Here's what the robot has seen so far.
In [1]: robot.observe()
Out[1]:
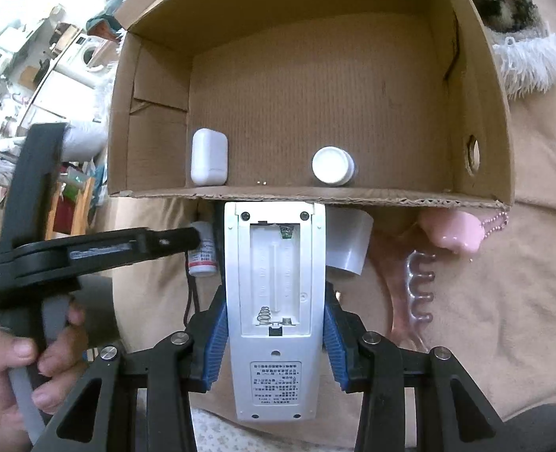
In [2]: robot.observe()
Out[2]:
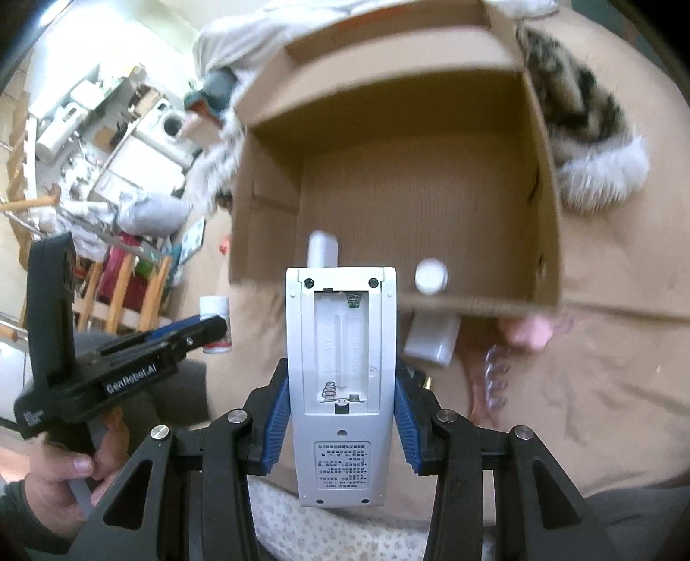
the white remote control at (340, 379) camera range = 10.8 centimeters.
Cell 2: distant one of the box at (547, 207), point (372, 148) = Point (372, 148).
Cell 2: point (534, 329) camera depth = 17.3 centimeters.
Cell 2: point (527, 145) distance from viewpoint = 16.0 centimeters.
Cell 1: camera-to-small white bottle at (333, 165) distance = 14.9 centimeters.
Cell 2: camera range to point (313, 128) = 24.5 centimeters.
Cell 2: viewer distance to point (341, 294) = 11.0 centimeters.
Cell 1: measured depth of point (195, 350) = 7.1 centimeters.
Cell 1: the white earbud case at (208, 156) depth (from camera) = 20.9 centimeters.
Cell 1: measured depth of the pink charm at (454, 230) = 12.6 centimeters.
